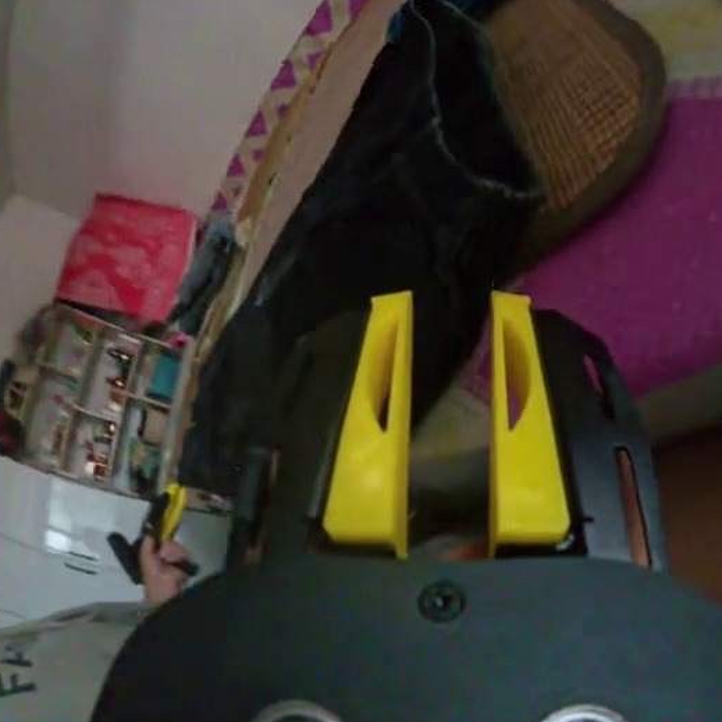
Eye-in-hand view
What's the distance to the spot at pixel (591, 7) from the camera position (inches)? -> 6.8 inches
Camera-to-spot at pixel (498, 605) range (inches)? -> 1.8 inches
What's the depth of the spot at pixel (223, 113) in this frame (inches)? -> 82.0 inches
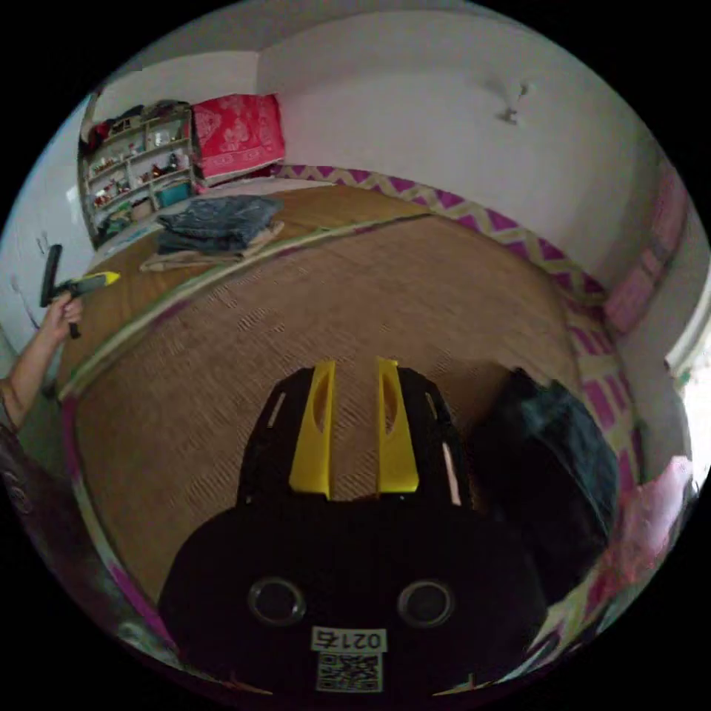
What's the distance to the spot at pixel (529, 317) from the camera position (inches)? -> 19.9 inches
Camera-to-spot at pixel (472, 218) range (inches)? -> 44.0 inches
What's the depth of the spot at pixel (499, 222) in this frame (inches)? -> 40.2 inches
